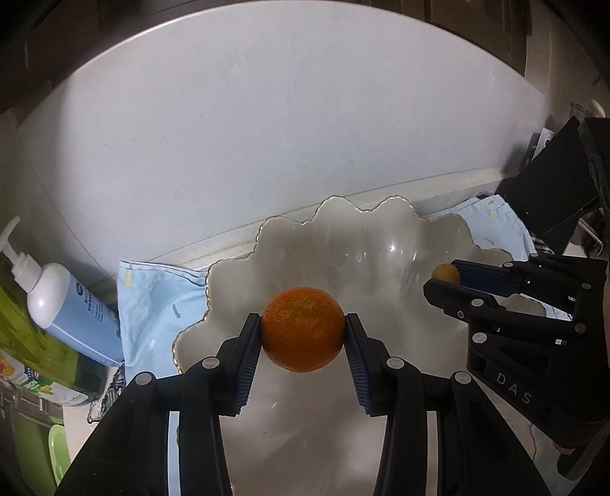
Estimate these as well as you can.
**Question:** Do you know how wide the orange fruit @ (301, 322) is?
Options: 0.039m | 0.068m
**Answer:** 0.039m

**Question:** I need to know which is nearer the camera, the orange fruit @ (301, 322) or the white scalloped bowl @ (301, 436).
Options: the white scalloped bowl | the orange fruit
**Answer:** the orange fruit

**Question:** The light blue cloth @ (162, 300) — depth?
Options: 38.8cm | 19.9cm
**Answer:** 19.9cm

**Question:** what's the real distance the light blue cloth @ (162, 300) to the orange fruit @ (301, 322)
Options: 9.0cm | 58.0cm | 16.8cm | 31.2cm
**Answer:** 16.8cm

